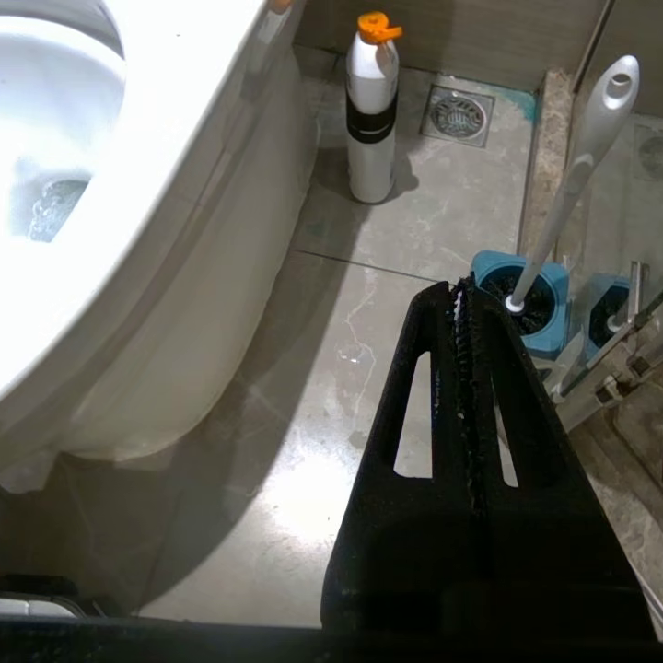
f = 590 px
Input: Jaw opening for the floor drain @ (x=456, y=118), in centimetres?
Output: 9.7
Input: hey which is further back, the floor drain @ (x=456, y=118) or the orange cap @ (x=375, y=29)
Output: floor drain
